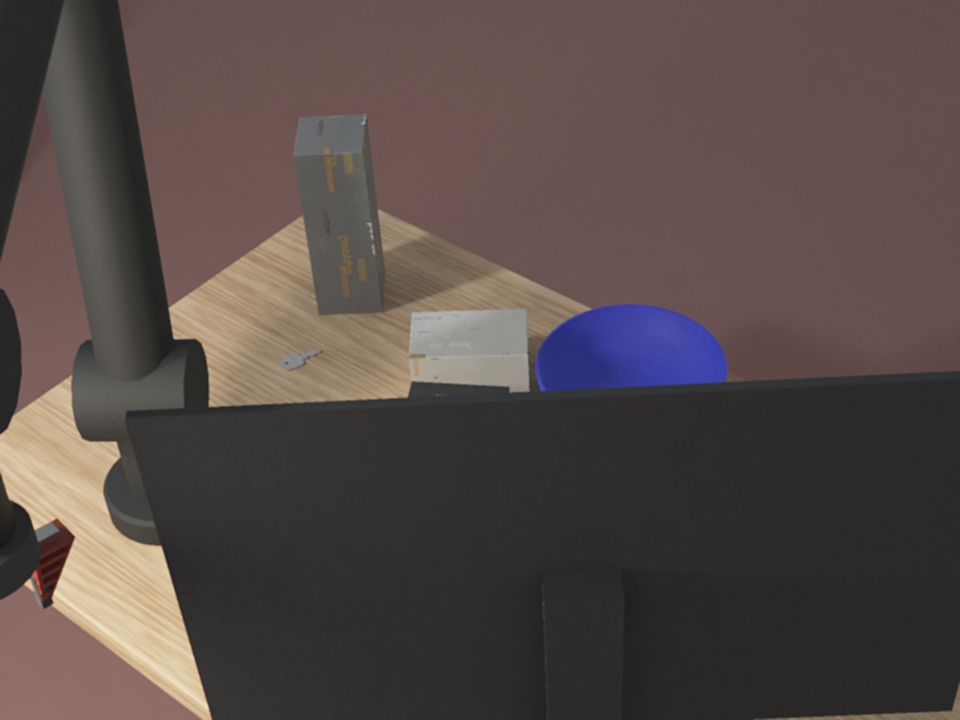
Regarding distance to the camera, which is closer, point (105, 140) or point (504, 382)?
point (105, 140)

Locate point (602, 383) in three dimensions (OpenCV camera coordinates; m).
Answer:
(0.130, 0.025, 1.592)

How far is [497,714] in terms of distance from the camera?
45.60 inches

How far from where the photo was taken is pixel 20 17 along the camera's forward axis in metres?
1.03

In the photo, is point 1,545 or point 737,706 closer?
point 1,545

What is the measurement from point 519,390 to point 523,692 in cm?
48.5

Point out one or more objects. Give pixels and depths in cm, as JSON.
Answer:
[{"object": "key", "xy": [297, 360], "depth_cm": 164.6}]

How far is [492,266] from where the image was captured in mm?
1757

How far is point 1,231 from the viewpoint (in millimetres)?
968

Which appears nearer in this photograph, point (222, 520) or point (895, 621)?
point (222, 520)

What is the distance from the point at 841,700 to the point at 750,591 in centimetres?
15.7

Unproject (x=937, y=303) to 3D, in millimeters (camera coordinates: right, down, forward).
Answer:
(804, -99, 2645)

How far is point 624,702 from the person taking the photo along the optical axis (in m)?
1.15

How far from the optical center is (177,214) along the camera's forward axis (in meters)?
2.96

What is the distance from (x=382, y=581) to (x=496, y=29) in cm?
255.5

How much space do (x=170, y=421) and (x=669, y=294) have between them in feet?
6.04

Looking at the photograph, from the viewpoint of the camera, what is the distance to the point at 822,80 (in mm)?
3205

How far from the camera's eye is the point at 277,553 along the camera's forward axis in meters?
1.03
